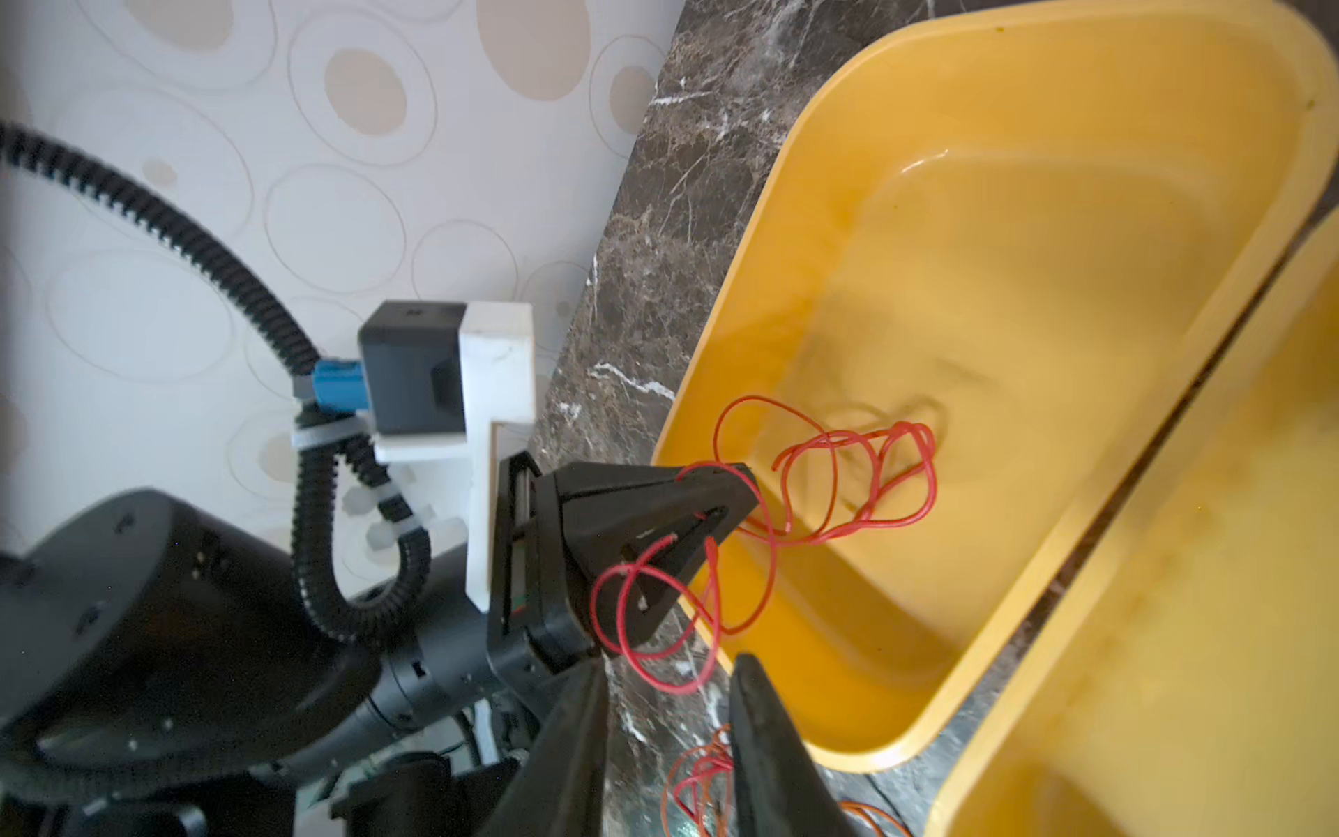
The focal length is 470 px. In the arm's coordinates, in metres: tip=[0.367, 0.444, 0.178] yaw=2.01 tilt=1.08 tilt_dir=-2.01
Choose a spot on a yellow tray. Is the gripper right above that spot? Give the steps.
Yellow tray: at (1048, 178)
Where the gripper would land: (955, 618)
Gap right in the picture: about 0.060 m
Gap up in the picture: about 0.156 m
Picture right, in the arm's axes = (cos(yaw), sin(yaw)) = (cos(2.01), sin(2.01)) = (-0.425, 0.905)
Picture up, in the arm's axes = (-sin(yaw), cos(yaw)) = (-0.905, -0.425)
Move = gap right * picture right + gap up * picture up = 0.060 * (-0.425, 0.905) + 0.156 * (-0.905, -0.425) = (-0.167, -0.012) m
Goal = tip + move = (0.367, 0.444) + (-0.167, -0.012) = (0.200, 0.432) m
Length of the move = sqrt((-0.167)^2 + (-0.012)^2) = 0.167 m
Lined up (within 0.02 m)? 0.167 >= 0.02, so no
